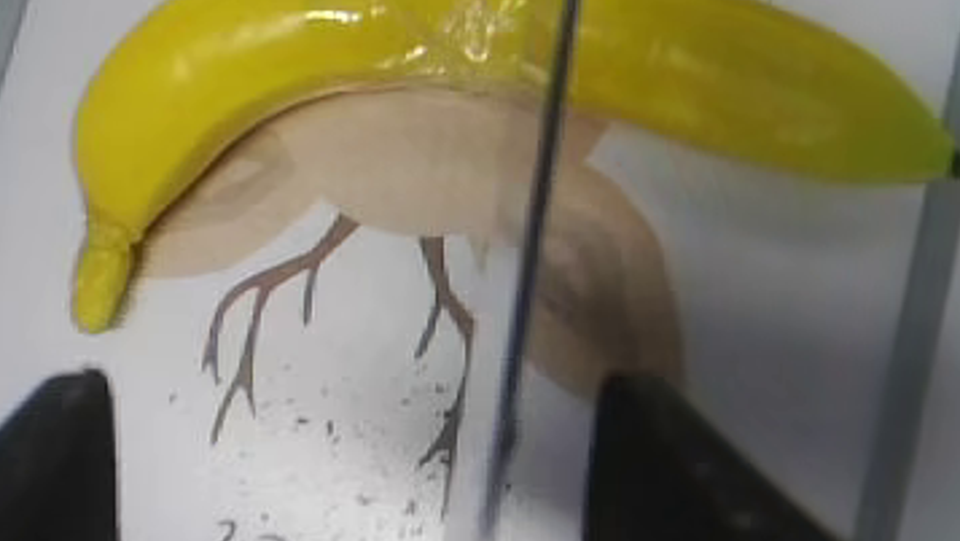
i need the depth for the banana 28 centimeters.
